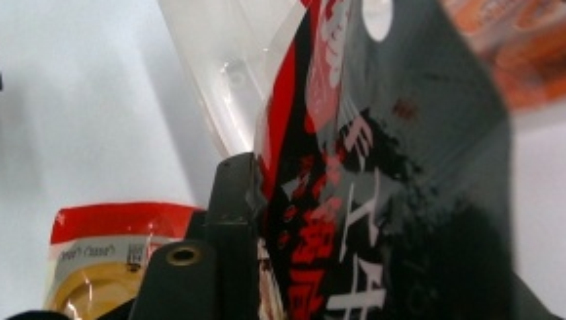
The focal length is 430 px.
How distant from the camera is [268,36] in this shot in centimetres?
29.0

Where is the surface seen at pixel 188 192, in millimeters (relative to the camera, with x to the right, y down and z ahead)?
(-56, 19, 249)

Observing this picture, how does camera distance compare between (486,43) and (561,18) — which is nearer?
(561,18)

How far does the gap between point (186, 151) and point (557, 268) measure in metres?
0.211

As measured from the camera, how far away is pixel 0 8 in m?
0.342

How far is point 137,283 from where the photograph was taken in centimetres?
20.8

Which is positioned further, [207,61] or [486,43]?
[207,61]

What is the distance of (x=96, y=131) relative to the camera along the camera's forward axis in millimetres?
275

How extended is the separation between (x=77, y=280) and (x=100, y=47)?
0.180 metres

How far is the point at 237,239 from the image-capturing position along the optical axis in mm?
77

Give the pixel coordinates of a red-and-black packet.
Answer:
(367, 194)

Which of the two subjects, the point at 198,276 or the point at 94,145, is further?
the point at 94,145

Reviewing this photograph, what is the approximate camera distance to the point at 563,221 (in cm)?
22.8

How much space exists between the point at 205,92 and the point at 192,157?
49 millimetres

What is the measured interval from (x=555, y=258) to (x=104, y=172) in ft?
0.839

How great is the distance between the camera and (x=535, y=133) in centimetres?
25.3

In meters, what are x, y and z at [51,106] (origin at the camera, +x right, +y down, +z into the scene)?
(-0.162, -0.038, 0.288)

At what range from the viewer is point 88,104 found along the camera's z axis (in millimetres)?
286
